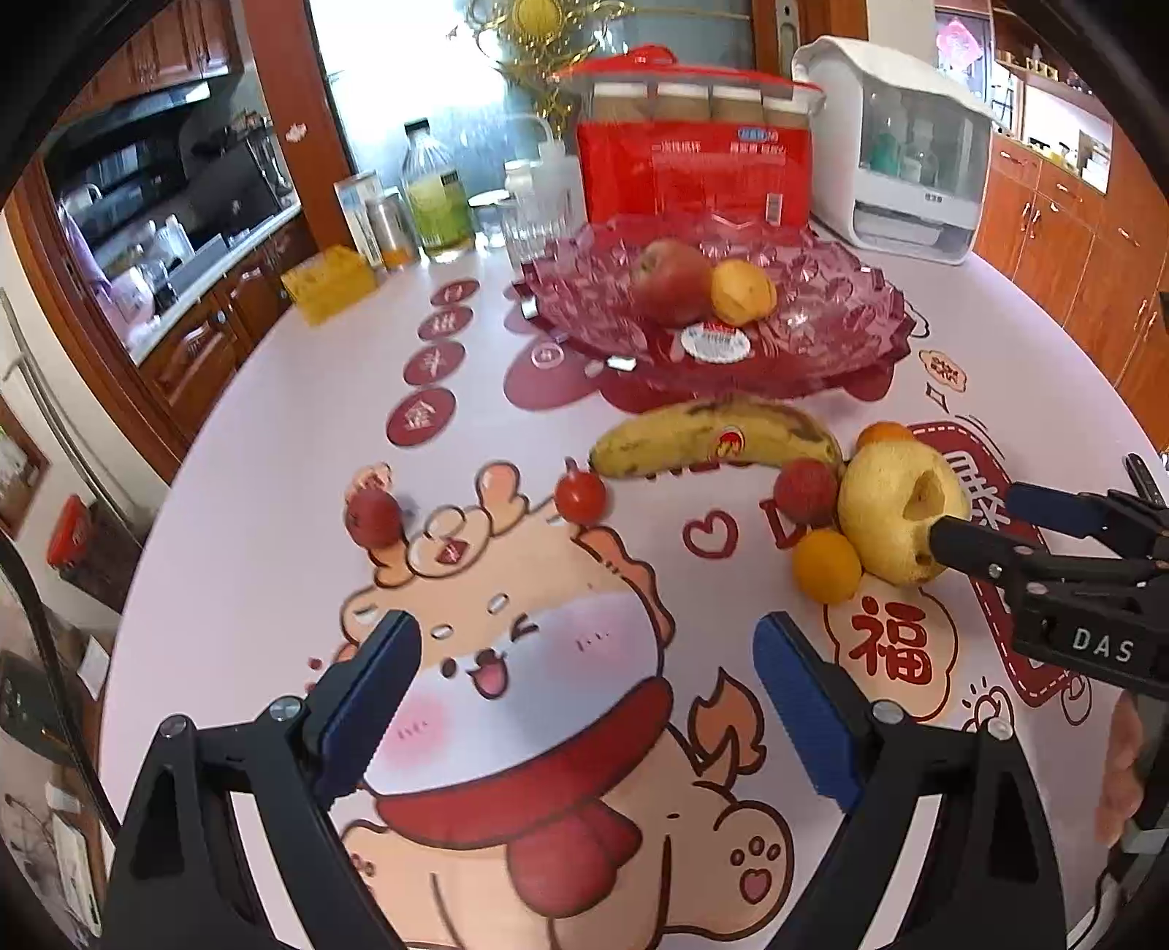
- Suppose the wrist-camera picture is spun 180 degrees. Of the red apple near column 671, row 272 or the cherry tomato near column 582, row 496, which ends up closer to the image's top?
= the cherry tomato
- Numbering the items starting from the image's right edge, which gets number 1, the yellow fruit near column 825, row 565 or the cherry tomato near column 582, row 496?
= the yellow fruit
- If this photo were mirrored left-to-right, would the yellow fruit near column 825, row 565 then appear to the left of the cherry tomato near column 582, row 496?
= yes
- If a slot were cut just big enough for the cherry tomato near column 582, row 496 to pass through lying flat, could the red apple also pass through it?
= no
